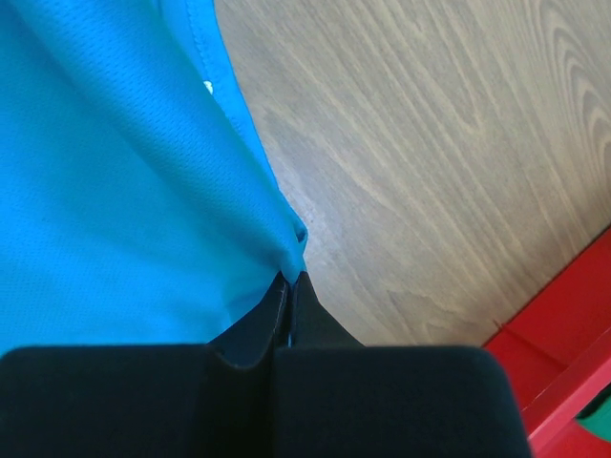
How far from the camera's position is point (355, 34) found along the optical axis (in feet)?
0.649

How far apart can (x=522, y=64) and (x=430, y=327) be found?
17.7 cm

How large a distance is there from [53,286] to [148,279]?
0.117 ft

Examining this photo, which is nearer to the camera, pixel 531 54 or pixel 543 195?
pixel 531 54

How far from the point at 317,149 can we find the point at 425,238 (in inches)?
3.57

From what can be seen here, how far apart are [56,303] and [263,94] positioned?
135 millimetres

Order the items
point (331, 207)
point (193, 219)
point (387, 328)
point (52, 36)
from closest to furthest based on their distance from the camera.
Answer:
1. point (52, 36)
2. point (193, 219)
3. point (331, 207)
4. point (387, 328)

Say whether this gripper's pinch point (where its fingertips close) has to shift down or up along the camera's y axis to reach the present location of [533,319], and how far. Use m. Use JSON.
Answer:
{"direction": "down", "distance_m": 0.041}

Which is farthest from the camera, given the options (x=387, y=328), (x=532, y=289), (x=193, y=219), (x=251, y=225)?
(x=532, y=289)

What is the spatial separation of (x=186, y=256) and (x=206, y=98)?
75 millimetres

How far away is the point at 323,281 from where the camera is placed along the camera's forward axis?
228 millimetres

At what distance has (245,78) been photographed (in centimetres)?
19.0

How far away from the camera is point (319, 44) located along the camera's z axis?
195 mm

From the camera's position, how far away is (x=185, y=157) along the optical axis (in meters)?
0.105

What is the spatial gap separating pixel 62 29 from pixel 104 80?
0.013 m

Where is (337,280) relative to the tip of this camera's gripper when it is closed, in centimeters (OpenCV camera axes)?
(2.4, 1.0, 8.1)

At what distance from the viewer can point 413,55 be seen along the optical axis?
208mm

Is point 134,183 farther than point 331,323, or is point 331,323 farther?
point 134,183

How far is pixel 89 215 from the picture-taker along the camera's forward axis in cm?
14.8

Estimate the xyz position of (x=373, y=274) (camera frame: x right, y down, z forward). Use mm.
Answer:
(41, 27, 235)

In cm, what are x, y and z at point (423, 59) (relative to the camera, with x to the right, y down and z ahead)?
(6.5, -9.7, 21.0)

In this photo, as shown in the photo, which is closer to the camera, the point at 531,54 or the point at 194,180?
the point at 194,180

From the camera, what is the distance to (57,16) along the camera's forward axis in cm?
8.3

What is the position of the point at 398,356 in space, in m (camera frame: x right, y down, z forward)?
(0.008, 0.011, 0.033)

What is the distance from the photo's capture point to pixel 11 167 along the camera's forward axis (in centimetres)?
13.9

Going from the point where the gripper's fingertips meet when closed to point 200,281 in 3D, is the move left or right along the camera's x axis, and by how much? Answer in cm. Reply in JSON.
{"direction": "left", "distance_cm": 4.2}

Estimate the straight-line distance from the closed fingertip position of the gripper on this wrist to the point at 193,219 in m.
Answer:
0.049
